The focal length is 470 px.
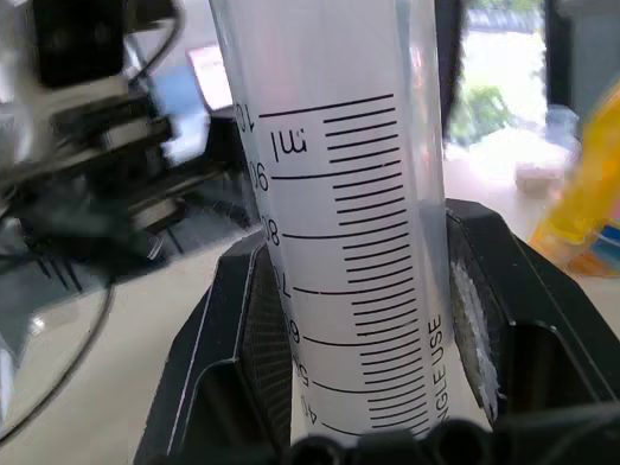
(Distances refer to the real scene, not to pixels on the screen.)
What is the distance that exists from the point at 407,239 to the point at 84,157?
0.510 ft

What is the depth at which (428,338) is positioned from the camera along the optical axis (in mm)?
83

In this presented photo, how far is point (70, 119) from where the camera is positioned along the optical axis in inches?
7.21

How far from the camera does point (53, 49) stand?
174mm

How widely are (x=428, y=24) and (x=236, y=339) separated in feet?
0.18

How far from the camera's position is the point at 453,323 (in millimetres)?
85

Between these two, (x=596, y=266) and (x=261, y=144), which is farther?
(x=596, y=266)

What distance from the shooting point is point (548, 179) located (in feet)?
1.80

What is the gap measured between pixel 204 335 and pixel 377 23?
50 mm

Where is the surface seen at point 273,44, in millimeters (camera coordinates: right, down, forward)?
(-5, -27, 66)

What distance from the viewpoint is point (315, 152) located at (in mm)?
69

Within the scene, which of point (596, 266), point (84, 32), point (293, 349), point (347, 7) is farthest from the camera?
point (596, 266)

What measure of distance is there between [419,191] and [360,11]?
0.091 feet

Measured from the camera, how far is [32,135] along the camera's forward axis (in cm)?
18.3

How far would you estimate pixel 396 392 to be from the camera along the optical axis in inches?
3.36

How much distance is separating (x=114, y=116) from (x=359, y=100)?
5.98 inches

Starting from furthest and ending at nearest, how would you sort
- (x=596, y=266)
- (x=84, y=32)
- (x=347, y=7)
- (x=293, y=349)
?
1. (x=596, y=266)
2. (x=84, y=32)
3. (x=293, y=349)
4. (x=347, y=7)

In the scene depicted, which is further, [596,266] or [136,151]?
[596,266]

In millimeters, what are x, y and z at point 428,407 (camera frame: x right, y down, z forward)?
(22, 33, 88)

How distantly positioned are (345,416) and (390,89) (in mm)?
59

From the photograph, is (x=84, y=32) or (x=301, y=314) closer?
(x=301, y=314)

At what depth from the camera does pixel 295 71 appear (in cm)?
6.6

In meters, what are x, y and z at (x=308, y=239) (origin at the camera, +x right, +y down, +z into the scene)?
(0.000, 0.001, 0.074)
